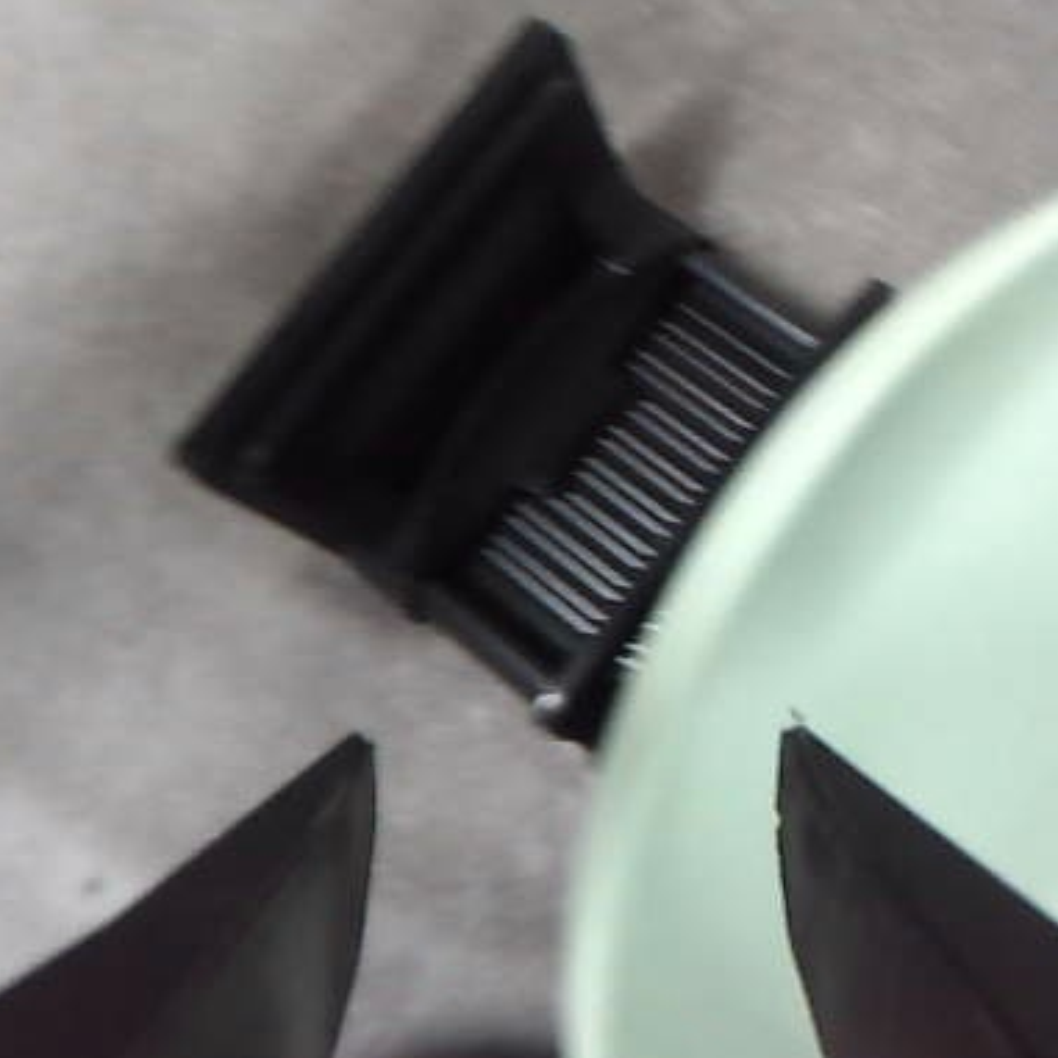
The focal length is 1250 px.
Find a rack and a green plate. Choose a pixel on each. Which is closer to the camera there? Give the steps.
Rack: at (462, 392), depth ≈ 28.5 cm
Green plate: at (1048, 592), depth ≈ 20.2 cm
Compare the depths: 20.2 < 28.5
Closer: green plate
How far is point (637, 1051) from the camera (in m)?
0.159
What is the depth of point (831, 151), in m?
0.317
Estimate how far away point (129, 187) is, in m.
0.352
